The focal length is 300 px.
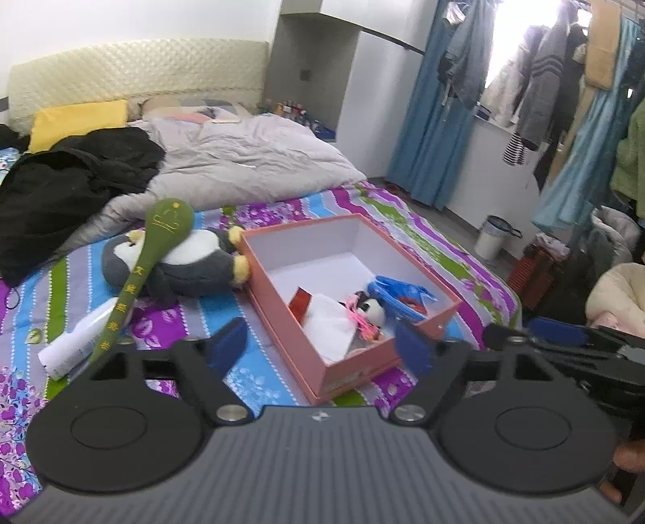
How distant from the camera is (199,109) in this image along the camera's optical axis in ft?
4.54

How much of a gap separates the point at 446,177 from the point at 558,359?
248.6 cm

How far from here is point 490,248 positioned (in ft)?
6.68

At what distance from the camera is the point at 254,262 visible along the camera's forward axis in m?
0.54

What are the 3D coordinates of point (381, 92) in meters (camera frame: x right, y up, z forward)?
(0.465, 1.249, 2.059)

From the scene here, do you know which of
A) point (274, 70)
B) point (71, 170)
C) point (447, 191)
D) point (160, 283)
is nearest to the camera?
point (160, 283)

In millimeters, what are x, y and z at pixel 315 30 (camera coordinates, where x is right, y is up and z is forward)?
(-47, 1701, 1831)

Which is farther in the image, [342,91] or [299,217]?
[342,91]

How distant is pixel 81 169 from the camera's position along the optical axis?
1.846ft

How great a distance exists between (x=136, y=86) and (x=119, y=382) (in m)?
2.04

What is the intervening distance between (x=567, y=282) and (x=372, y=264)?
132.9 cm

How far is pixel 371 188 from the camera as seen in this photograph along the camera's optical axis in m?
1.16

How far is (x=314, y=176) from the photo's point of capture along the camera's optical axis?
1.04 meters

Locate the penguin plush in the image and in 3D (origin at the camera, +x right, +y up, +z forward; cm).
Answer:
(193,262), at (-23.4, -1.6, 52.1)

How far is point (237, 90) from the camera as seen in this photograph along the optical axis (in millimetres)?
1827

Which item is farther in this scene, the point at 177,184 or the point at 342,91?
the point at 342,91

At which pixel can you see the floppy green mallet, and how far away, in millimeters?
(161, 238), 508 millimeters

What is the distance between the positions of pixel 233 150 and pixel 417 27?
191.0cm

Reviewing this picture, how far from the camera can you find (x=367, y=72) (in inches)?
73.49
